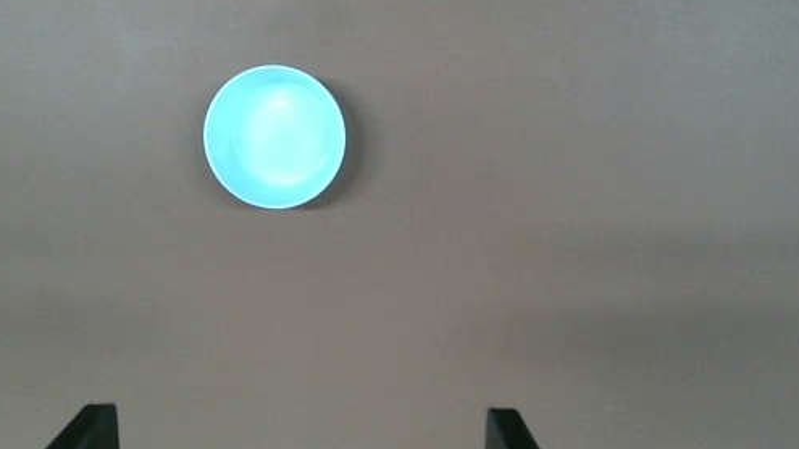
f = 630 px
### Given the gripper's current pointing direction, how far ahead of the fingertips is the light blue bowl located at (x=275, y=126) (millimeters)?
402mm forward.

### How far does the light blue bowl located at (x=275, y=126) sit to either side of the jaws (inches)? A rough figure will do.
2in to the left, roughly.

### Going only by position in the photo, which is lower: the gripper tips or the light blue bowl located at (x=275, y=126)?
In the photo, the gripper tips appear lower than the light blue bowl located at (x=275, y=126).

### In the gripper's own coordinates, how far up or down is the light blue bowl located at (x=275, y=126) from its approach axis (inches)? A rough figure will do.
You'd move 3in up.

